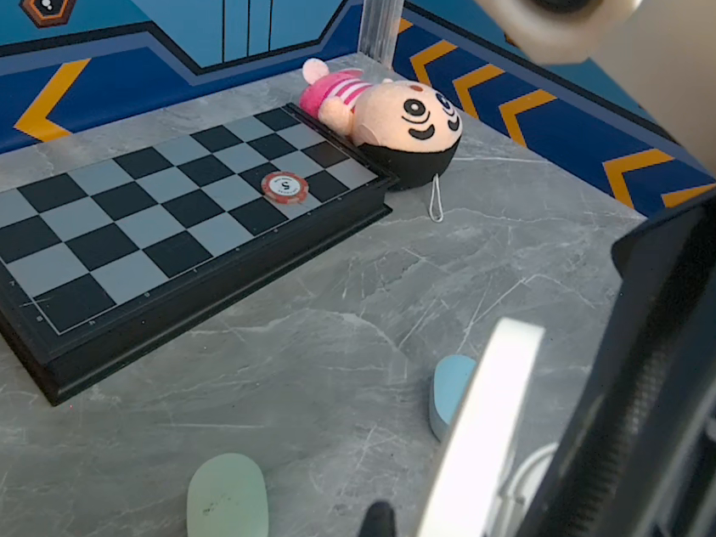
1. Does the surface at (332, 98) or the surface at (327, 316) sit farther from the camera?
The surface at (332, 98) sits farther back.
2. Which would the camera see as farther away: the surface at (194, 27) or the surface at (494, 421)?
That's the surface at (194, 27).
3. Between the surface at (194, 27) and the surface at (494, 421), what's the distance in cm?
Around 65.7 centimeters, point to point.
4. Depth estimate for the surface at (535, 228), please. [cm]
58.5 centimeters, roughly.
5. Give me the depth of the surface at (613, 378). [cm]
Maybe 9.5 centimeters.
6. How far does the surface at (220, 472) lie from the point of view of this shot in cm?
Maybe 33.6 centimeters.
